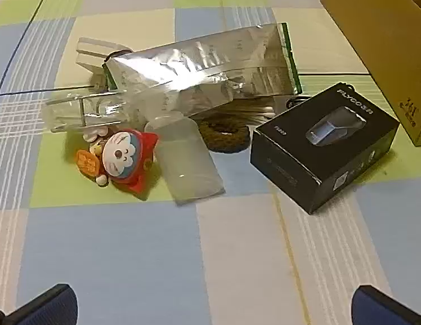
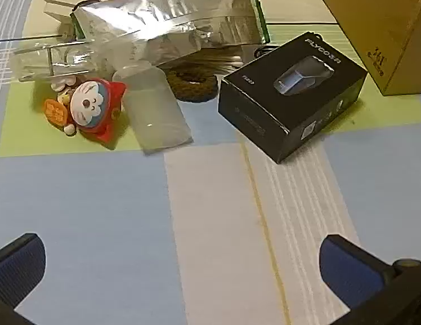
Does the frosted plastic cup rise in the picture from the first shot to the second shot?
Yes.
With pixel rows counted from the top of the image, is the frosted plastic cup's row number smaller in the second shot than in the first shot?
Yes.
